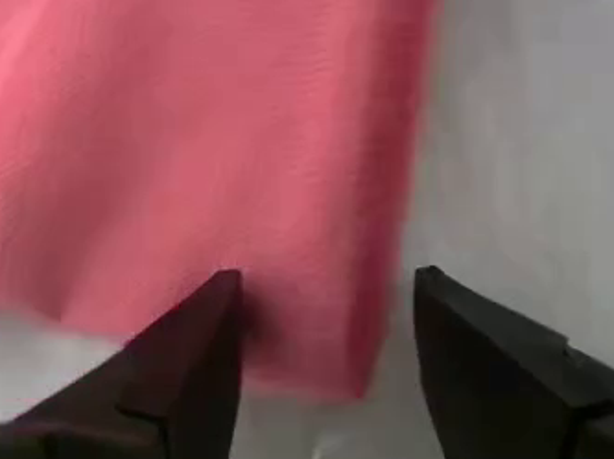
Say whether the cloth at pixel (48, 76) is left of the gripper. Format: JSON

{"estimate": true}

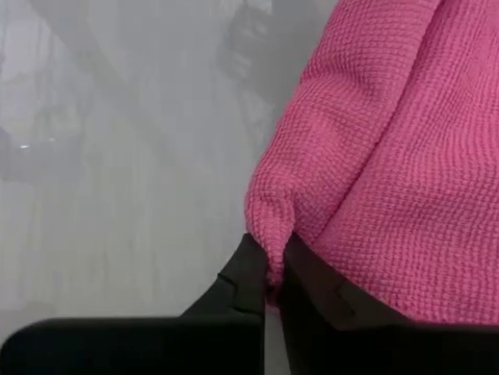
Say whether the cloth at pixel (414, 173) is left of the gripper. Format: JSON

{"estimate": false}

